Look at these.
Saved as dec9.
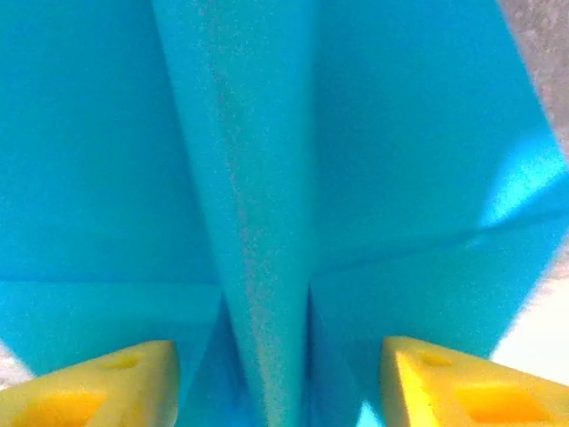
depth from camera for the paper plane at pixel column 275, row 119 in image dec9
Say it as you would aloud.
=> ninety-three millimetres
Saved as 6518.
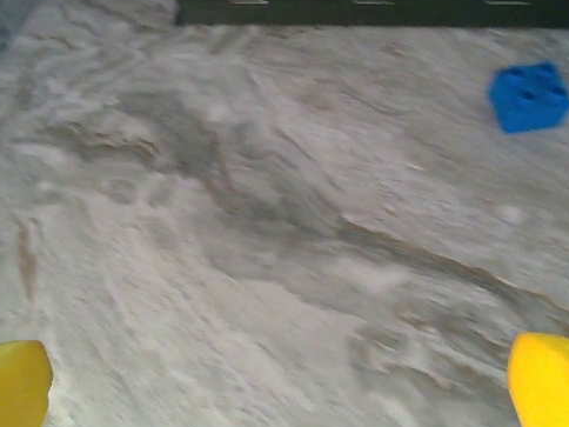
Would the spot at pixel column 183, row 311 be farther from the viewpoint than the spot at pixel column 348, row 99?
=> nope
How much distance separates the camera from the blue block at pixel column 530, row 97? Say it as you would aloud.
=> two hundred forty-seven millimetres
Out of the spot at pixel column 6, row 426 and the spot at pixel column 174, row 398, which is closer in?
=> the spot at pixel column 6, row 426
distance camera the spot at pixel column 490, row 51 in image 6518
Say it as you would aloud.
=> two hundred eighty-nine millimetres
